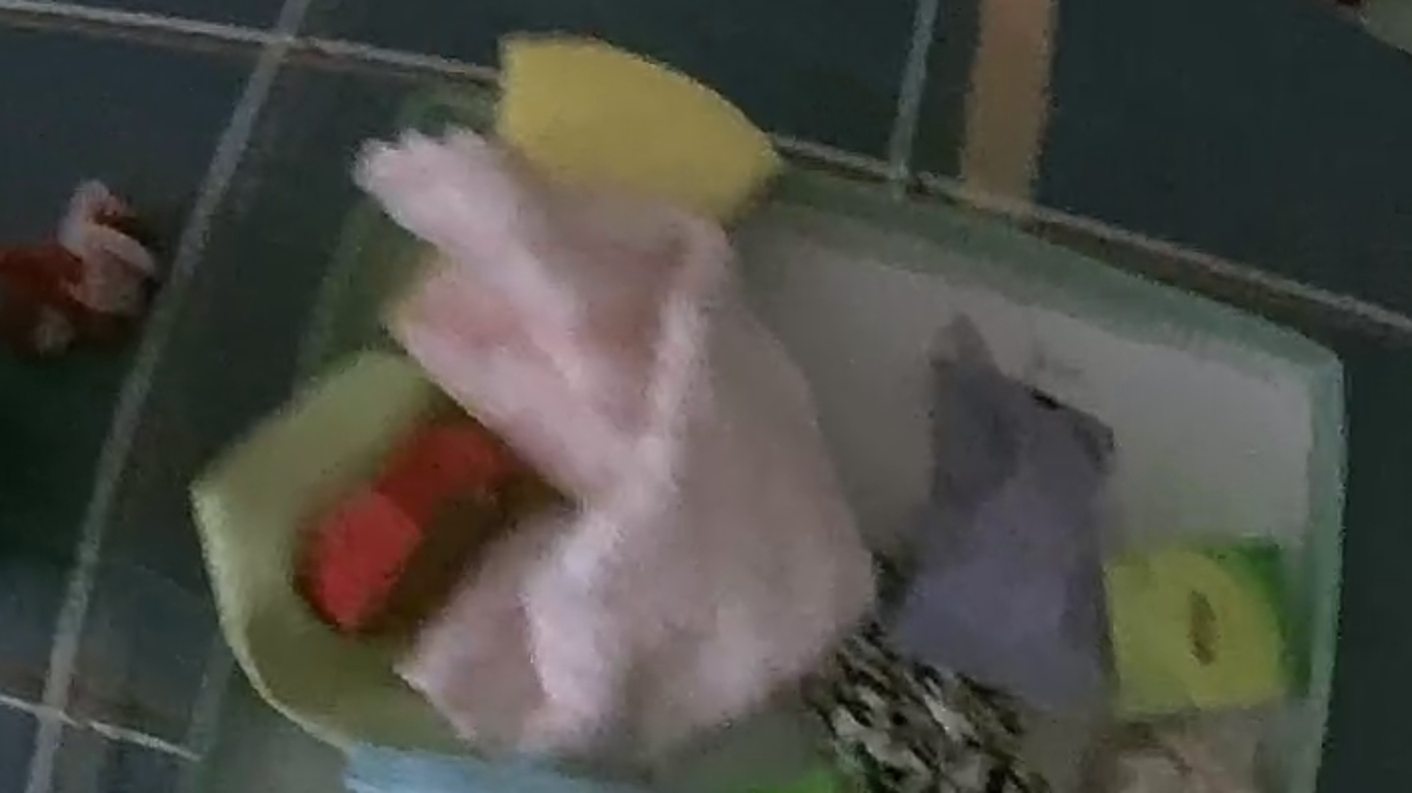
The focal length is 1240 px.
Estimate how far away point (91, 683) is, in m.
0.318
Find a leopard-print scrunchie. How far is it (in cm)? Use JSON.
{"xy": [926, 733], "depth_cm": 28.7}
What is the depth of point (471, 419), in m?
0.305
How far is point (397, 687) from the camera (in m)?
0.302
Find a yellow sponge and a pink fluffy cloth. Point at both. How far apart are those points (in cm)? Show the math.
Yellow sponge: pixel (625, 125), depth ≈ 29.6 cm
Pink fluffy cloth: pixel (635, 445), depth ≈ 26.6 cm
Gap in the image plane ≈ 8.2 cm
Depth gap = 29.6 - 26.6 = 3.0 cm
Distance = sqrt(gap in the image plane^2 + depth gap^2) = sqrt(8.2^2 + 3.0^2) = 8.7 cm
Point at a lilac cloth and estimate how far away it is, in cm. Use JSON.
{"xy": [1010, 513], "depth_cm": 29.7}
